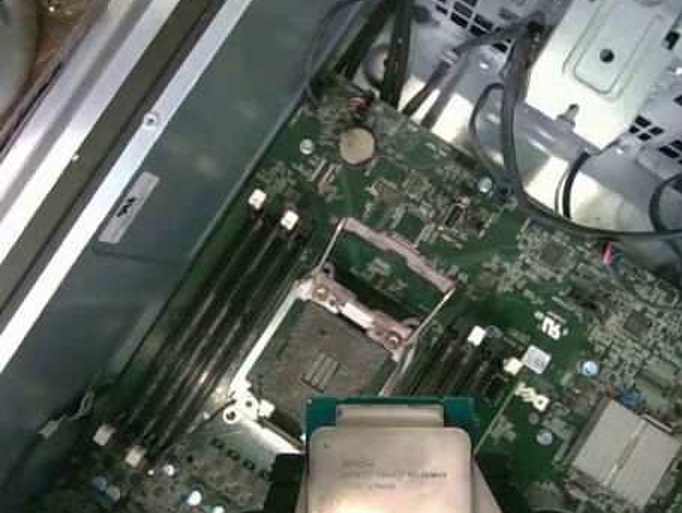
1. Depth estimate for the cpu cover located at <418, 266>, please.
Close to 325 millimeters.
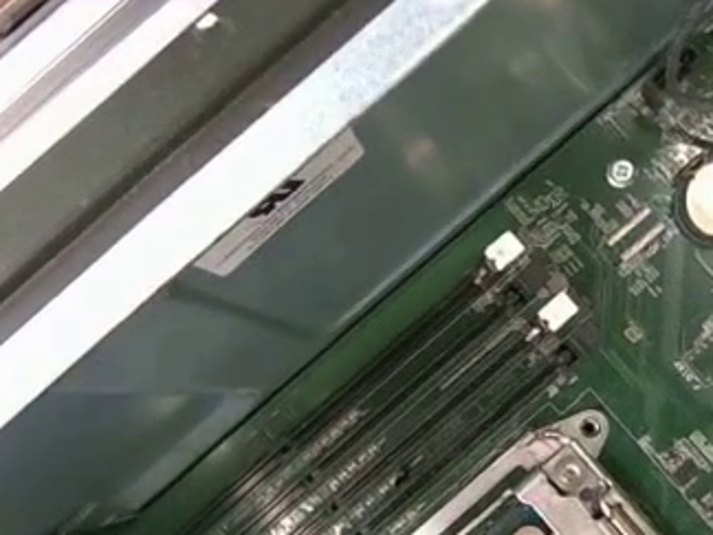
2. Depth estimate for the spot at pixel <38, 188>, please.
Close to 96 millimeters.
